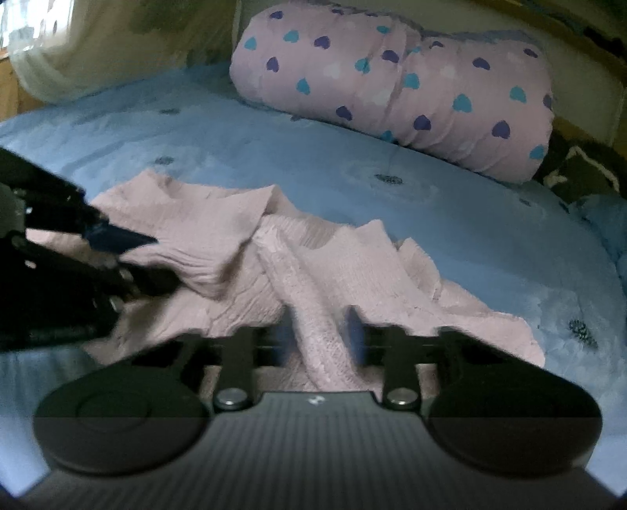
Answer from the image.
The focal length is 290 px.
Does pixel (531, 133) or pixel (550, 255) sit farther from the camera?
My answer is pixel (531, 133).
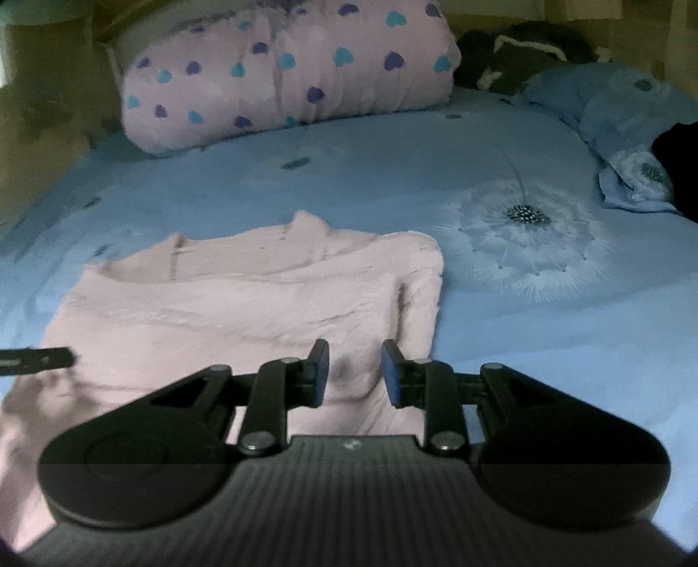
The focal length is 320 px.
Does the sweater at (240, 297) or pixel (530, 334) sit farther from the camera?
My answer is the sweater at (240, 297).
